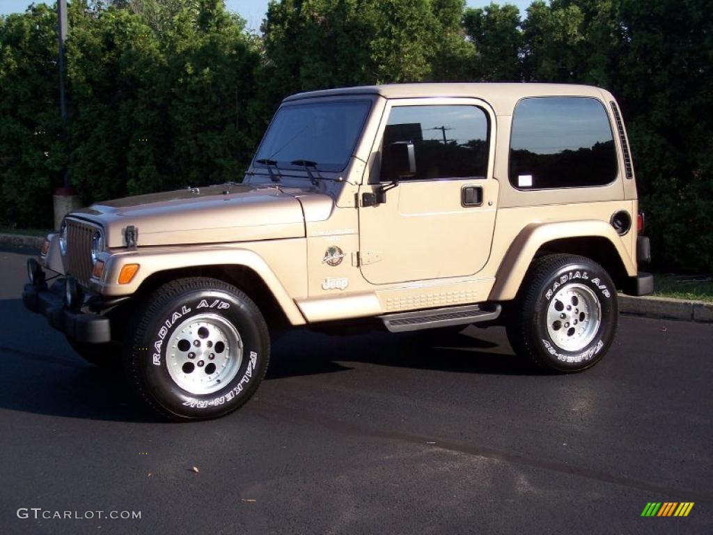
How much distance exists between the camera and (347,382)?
21.4ft

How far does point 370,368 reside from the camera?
692 cm

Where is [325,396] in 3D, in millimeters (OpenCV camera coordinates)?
(-217, 906, 6184)

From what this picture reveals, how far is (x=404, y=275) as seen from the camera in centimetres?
612

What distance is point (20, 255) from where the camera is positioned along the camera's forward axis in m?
14.4

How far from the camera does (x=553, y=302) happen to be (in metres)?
6.58

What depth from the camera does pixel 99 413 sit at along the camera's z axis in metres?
5.80

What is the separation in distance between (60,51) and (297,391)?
12.5 m

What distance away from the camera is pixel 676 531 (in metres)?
4.06

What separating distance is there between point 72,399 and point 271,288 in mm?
1699

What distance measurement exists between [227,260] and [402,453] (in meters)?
1.59

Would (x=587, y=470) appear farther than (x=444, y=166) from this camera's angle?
No

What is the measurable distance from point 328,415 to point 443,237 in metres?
1.50

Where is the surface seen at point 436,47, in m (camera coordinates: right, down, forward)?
(1.14, -3.12, 12.47)

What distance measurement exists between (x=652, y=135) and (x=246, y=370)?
637 centimetres

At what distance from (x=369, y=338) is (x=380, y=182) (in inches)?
91.3

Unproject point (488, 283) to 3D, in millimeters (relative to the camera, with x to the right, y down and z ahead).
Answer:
(963, 119, 6434)

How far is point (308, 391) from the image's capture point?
630cm

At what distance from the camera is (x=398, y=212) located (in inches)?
238

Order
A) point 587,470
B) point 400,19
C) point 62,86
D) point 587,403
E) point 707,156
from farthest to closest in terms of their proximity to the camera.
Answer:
point 62,86 > point 400,19 > point 707,156 > point 587,403 > point 587,470

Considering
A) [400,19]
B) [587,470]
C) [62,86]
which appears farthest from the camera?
[62,86]

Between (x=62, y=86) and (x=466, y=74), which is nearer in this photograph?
(x=466, y=74)

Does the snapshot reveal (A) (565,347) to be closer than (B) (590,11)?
Yes
